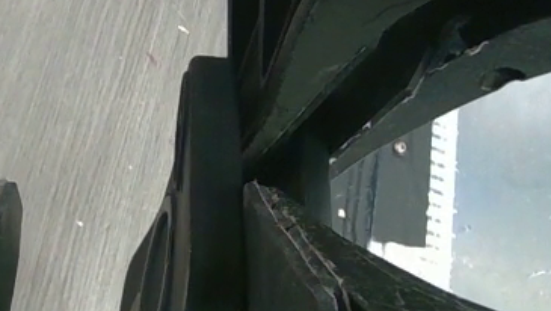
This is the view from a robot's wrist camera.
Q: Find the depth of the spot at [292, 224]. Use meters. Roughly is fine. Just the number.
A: 0.12
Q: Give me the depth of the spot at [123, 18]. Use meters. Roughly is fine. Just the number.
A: 0.44
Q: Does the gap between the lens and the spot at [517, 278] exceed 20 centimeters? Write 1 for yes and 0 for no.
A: 1
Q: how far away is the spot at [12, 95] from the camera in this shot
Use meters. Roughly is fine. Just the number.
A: 0.39
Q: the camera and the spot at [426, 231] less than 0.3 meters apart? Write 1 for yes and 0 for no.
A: 0
